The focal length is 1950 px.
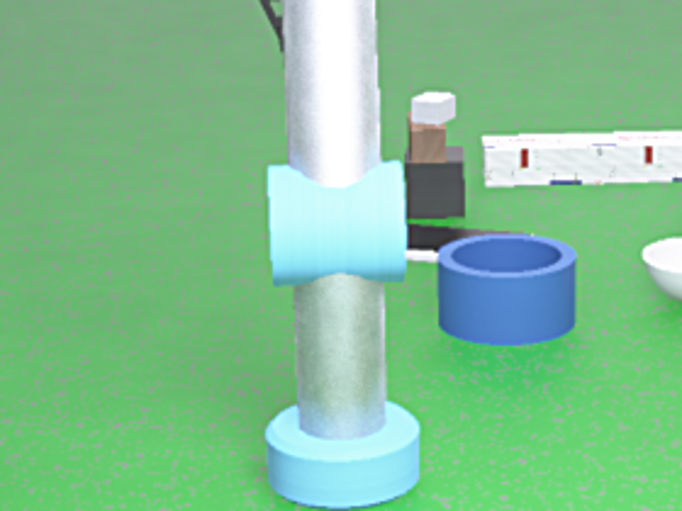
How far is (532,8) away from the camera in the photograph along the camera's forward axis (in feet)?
7.927

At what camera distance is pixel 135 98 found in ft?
6.558

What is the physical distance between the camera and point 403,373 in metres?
1.249

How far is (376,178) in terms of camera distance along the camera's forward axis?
40.47 inches

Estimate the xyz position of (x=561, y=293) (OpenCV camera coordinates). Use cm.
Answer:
(14.7, 2.5, 129.4)

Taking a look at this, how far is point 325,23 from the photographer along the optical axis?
1.021 meters

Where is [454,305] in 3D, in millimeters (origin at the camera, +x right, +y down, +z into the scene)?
(76, 33, 1301)

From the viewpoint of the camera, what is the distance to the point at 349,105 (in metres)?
1.024

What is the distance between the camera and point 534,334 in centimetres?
129.1

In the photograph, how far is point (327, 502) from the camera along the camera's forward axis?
105.4 centimetres

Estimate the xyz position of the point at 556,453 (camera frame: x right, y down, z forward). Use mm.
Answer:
(124, 115, 1121)

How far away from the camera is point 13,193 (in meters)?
1.674
